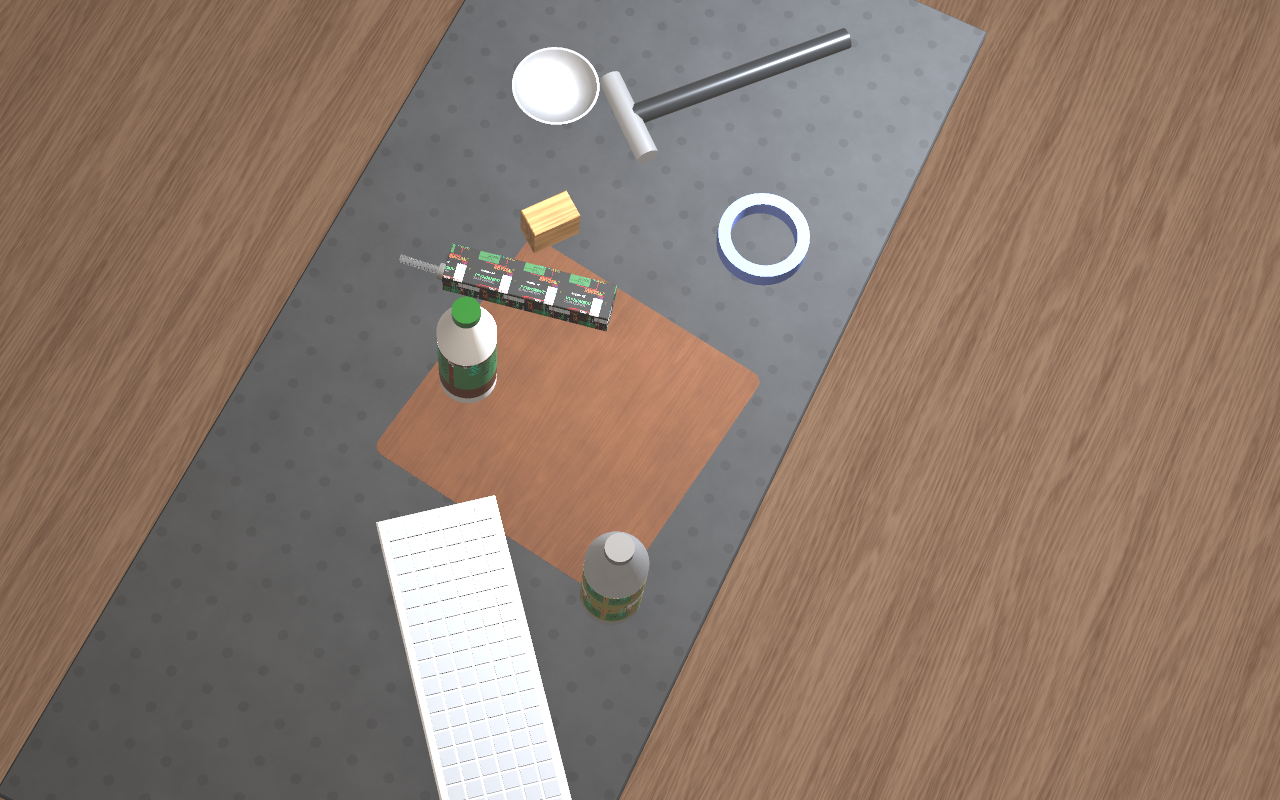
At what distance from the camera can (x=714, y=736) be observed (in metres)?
3.088

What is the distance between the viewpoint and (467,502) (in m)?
2.322

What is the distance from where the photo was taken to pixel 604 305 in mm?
2389

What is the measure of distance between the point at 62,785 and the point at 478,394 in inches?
23.29

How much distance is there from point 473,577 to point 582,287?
1.136 ft

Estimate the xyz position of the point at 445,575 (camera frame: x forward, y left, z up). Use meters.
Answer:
(2.289, 0.205, -0.185)

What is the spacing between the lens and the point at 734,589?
10.391 ft

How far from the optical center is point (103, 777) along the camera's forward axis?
2.209 metres

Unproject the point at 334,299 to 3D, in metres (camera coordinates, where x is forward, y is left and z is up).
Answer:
(2.411, 0.339, 0.112)

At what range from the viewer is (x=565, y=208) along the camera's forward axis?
2414mm

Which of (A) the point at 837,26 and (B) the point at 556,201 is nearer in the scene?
(B) the point at 556,201

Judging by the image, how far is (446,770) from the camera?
2216mm

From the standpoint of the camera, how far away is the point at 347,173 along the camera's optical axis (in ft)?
11.039

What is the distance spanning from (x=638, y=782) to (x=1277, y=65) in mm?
1577

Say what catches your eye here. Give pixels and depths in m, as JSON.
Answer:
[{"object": "box", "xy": [529, 287], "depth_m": 2.391}]

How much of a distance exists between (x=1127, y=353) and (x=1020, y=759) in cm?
66.4

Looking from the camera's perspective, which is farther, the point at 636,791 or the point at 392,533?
the point at 636,791
